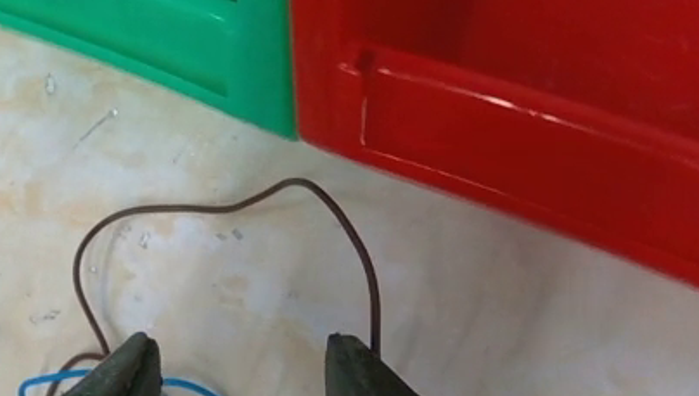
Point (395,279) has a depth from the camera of 18.0 centimeters.
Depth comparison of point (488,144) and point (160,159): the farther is point (160,159).
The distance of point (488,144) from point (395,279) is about 5.4 centimeters.
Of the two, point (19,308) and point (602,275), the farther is point (19,308).
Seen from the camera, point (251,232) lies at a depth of 19.3 centimeters.
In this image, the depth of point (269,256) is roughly 19.1 centimeters.
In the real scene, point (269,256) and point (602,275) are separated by 7.9 centimeters, point to point.
